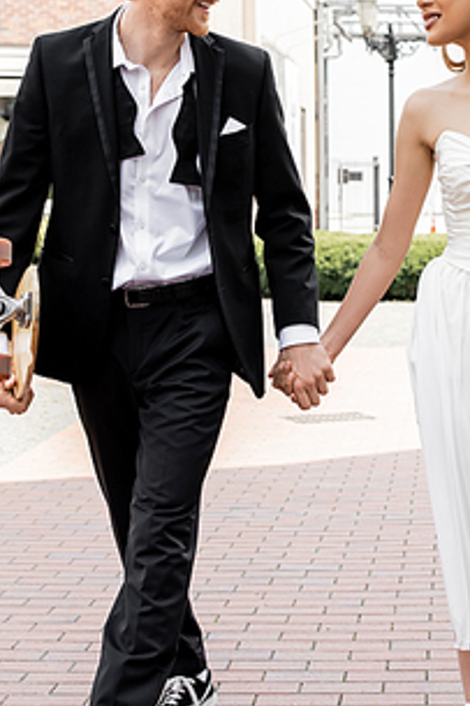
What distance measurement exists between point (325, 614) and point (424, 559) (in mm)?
886

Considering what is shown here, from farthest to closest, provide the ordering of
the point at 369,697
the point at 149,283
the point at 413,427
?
the point at 413,427
the point at 369,697
the point at 149,283

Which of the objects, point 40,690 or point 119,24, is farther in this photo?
point 40,690

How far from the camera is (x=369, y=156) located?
36.3 meters

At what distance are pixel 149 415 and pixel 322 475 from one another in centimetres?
433

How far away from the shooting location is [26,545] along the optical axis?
20.2 feet

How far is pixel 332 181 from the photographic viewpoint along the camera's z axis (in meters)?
35.3

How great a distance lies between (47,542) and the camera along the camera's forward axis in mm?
6207

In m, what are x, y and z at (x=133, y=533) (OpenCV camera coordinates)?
(-0.22, 0.38, 3.30)

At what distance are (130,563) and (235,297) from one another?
61 centimetres

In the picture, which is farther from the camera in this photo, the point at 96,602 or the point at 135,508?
the point at 96,602

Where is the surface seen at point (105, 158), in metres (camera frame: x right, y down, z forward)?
(-0.29, -0.43, 3.32)

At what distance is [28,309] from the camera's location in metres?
3.24

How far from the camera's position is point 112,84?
3.32 meters

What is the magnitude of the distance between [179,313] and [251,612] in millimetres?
1983

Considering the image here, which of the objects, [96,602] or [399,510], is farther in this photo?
[399,510]

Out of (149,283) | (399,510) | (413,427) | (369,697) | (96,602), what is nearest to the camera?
(149,283)

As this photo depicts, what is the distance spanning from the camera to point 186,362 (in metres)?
3.33

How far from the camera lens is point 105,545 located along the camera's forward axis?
6116mm

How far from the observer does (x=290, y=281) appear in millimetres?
3566

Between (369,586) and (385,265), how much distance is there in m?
2.10

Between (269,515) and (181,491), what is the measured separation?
3.43 meters

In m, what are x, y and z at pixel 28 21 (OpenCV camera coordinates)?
(-3.83, -6.14, 27.84)
